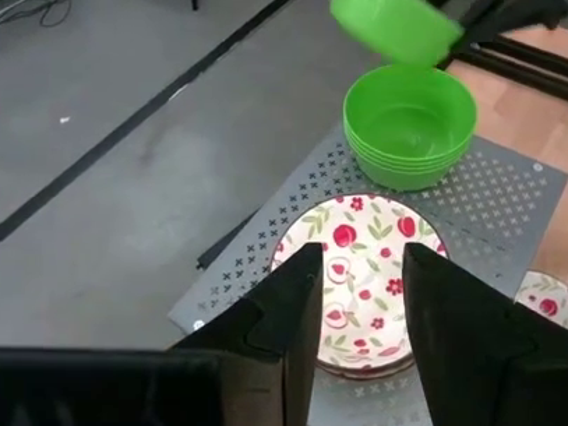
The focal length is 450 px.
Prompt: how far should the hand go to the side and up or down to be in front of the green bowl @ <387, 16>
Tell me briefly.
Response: Translate 3.9 centimetres to the right and 6.0 centimetres up.

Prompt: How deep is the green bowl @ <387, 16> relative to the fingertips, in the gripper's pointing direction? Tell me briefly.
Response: 25.4 centimetres.

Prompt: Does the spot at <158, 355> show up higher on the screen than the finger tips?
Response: No.

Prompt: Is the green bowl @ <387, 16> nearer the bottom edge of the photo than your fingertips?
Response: No.

